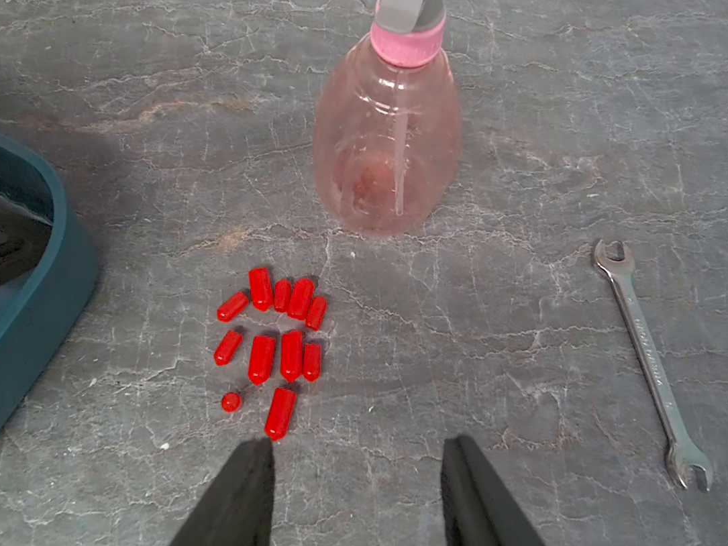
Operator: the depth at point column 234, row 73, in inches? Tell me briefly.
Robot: From the viewpoint of this photo, point column 234, row 73 is 12.9 in away.
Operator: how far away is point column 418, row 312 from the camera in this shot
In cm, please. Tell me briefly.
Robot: Measured from the camera, point column 418, row 312 is 28.0 cm away.
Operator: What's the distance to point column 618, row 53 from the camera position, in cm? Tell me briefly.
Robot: The camera sees point column 618, row 53 at a depth of 36.9 cm.
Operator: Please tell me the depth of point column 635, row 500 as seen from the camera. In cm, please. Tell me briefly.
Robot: Point column 635, row 500 is at a depth of 25.8 cm.
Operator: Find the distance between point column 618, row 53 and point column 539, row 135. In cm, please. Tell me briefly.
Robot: As the crow flies, point column 618, row 53 to point column 539, row 135 is 12.0 cm.
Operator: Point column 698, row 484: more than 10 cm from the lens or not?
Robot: Yes
